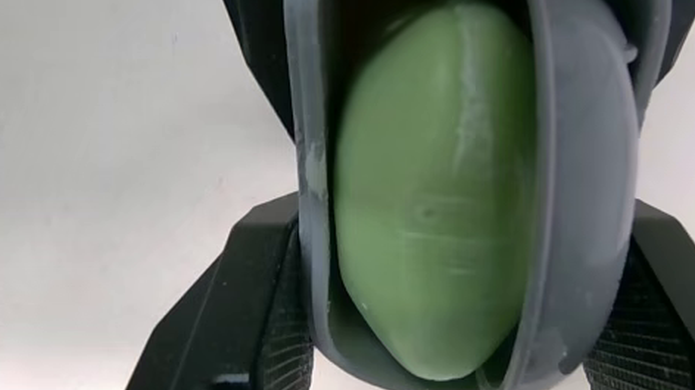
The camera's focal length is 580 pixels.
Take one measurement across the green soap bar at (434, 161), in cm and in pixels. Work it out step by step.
True size: about 4.4 cm
Endpoints: (429, 379), (438, 6)
Size in the image = sqrt((438 - 429)^2 + (379 - 6)^2) = 373 px
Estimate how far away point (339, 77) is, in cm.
6.8
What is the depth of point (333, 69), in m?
0.066
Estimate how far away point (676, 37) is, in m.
0.072
